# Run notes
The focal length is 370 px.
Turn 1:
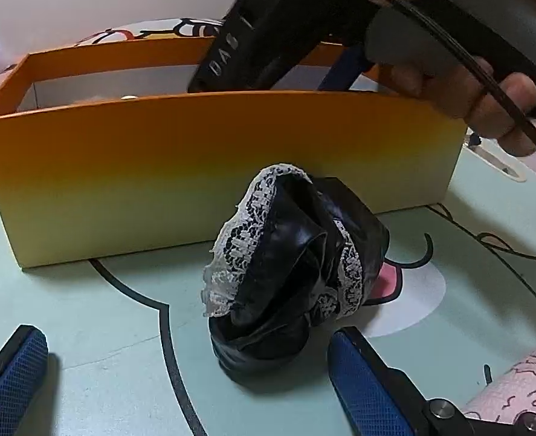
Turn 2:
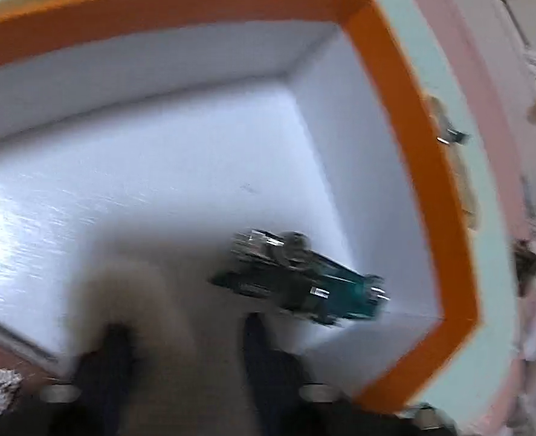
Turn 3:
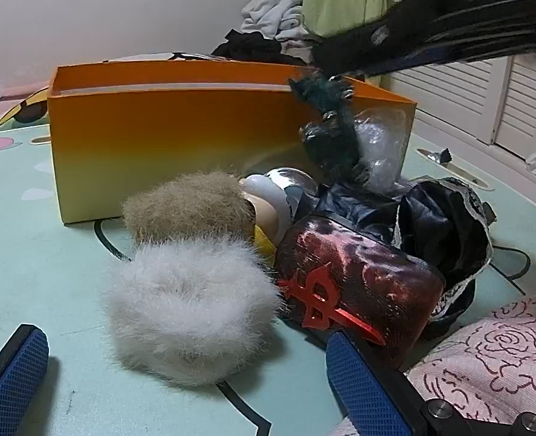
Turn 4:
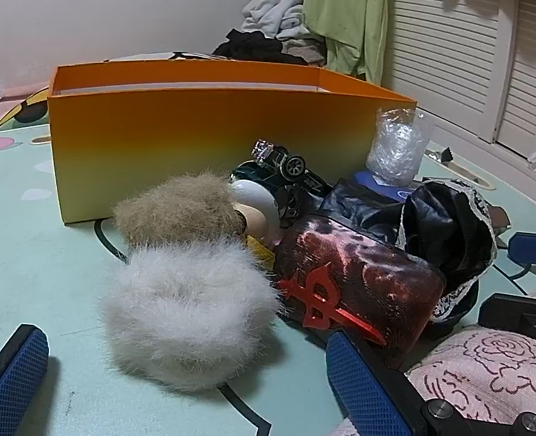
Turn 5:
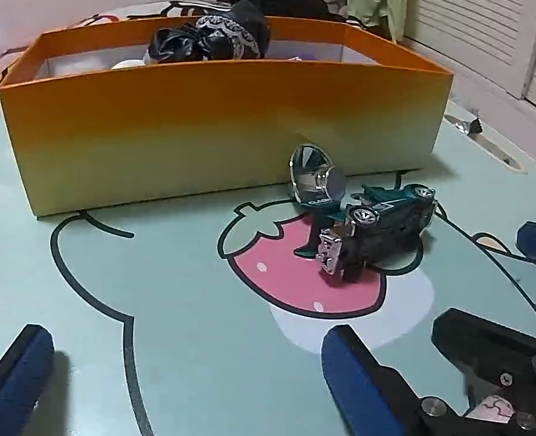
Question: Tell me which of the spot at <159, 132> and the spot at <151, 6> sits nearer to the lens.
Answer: spot at <159, 132>

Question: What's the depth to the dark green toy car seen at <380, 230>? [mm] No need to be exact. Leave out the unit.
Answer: 148

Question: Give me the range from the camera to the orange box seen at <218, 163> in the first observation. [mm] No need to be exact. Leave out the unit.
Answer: 138

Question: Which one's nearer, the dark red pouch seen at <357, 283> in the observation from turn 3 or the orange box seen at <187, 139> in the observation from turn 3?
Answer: dark red pouch

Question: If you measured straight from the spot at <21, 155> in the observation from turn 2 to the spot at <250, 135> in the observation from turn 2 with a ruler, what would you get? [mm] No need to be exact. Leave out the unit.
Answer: 94

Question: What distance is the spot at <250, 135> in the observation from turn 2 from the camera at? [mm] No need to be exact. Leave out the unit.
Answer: 158

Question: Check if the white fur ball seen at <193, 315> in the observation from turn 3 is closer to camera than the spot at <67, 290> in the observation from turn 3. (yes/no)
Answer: yes

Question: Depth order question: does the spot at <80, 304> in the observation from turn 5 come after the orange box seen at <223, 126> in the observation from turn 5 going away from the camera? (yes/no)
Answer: no

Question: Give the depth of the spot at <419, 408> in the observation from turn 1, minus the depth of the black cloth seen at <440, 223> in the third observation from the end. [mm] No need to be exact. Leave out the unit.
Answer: -40

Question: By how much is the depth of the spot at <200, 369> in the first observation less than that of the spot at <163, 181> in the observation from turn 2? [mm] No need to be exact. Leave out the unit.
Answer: 26

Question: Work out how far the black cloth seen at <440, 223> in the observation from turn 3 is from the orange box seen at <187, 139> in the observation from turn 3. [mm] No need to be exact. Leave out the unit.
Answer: 119

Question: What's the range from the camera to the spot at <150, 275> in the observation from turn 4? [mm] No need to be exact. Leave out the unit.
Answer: 106

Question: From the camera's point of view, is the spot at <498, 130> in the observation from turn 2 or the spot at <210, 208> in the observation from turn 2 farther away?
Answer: spot at <498, 130> in the observation from turn 2

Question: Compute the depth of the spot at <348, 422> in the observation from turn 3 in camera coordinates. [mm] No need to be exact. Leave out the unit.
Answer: 97

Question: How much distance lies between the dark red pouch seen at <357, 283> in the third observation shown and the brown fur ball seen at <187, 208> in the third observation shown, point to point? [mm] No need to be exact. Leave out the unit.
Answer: 62

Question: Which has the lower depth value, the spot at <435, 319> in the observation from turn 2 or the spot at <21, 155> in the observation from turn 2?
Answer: spot at <21, 155> in the observation from turn 2

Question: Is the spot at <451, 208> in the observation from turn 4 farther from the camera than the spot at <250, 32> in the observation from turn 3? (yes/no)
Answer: no

